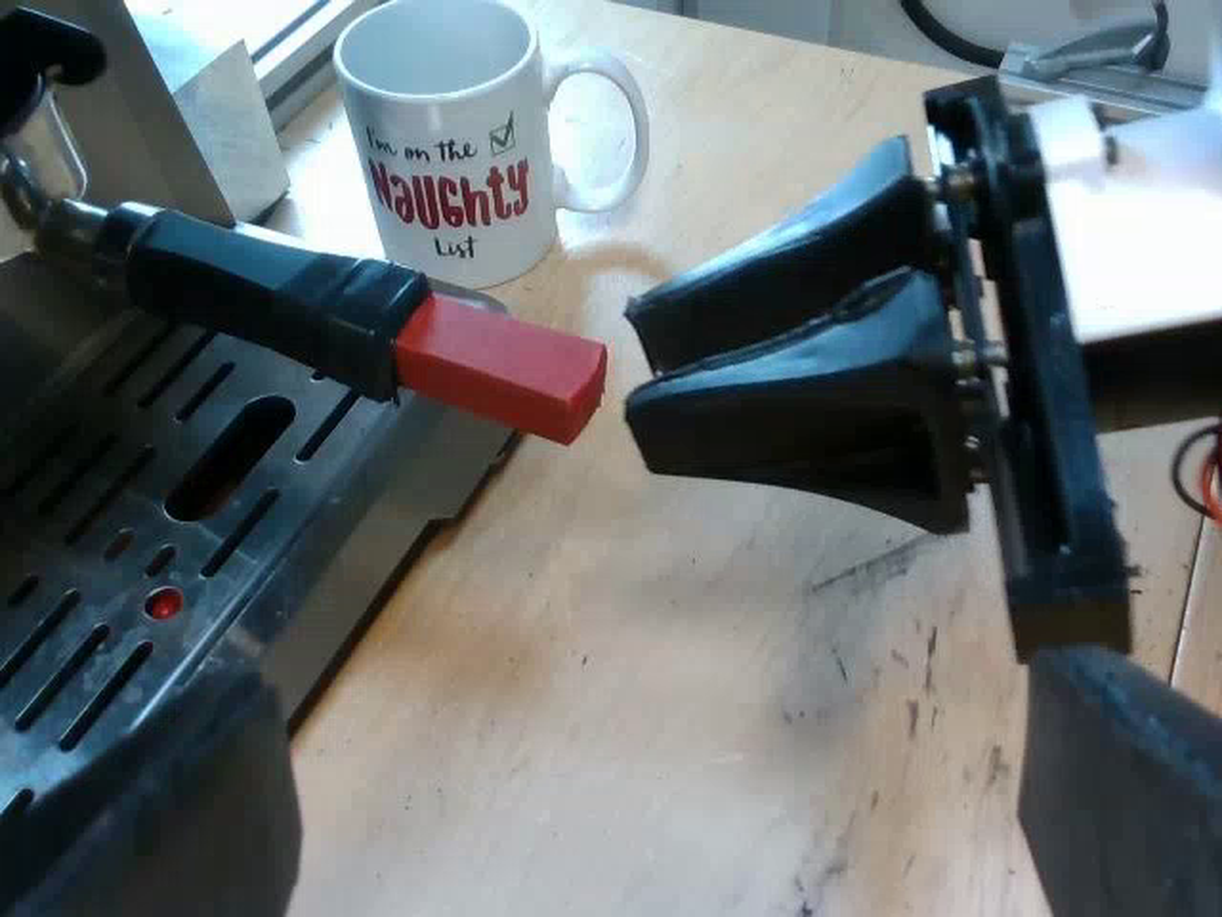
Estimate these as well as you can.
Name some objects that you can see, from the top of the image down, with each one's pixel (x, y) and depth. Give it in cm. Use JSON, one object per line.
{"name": "white mug", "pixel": [445, 102], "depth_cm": 43.8}
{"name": "silver espresso machine", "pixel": [182, 507], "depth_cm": 36.9}

